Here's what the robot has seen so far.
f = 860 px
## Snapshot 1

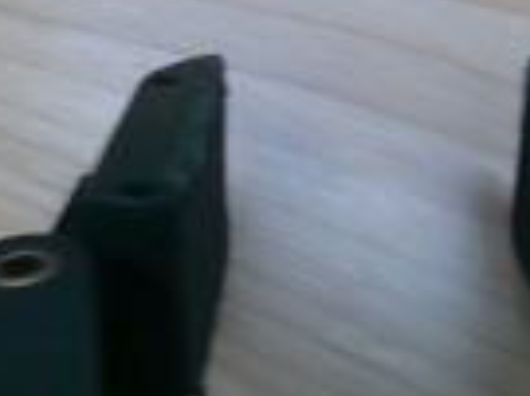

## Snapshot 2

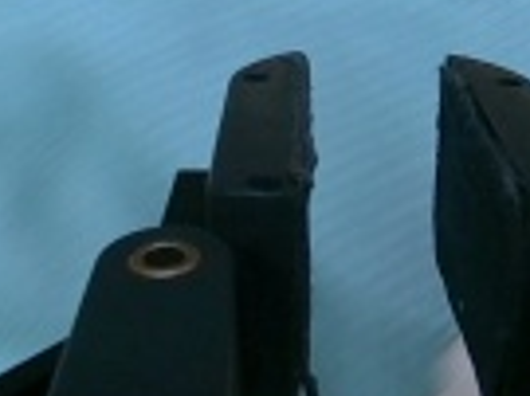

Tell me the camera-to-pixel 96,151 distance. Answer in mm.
145

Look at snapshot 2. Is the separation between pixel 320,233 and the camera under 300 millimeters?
Yes

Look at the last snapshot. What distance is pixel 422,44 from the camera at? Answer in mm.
154

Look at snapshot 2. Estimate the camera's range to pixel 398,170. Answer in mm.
145

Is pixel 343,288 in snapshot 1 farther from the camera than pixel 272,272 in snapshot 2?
Yes

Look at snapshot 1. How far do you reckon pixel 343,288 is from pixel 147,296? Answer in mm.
40

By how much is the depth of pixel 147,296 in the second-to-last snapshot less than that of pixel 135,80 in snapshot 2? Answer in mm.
77

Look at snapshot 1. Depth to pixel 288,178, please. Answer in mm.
114

